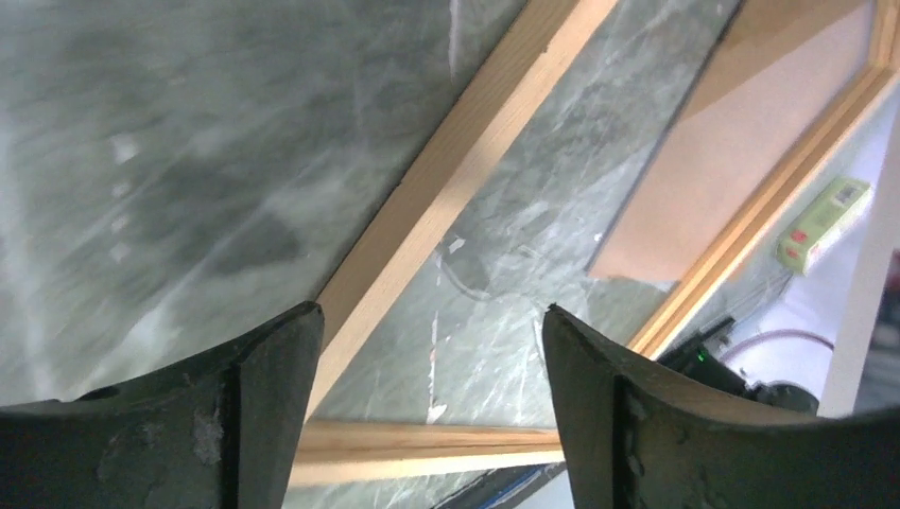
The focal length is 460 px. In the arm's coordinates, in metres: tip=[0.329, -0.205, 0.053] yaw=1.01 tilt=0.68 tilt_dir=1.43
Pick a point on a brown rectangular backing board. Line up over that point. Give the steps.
Brown rectangular backing board: pixel (739, 126)
Spot straight below the gripper: (392, 274)
Error right in the image ~ 0.269 m
Error up in the image ~ -0.003 m
Image right, in the arm's axes = (cos(yaw), sin(yaw)) = (cos(1.01), sin(1.01)) = (0.532, 0.847)
Image up, in the arm's axes = (-sin(yaw), cos(yaw)) = (-0.847, 0.532)
Move = error right * image right + error up * image up = 0.269 * (0.532, 0.847) + (-0.003) * (-0.847, 0.532) = (0.146, 0.226) m
Goal = tip + move = (0.329, -0.205) + (0.146, 0.226) = (0.475, 0.021) m
Length of the move = sqrt(0.146**2 + 0.226**2) = 0.269 m
Lined up already (within 0.02 m)? 0.269 >= 0.02, so no
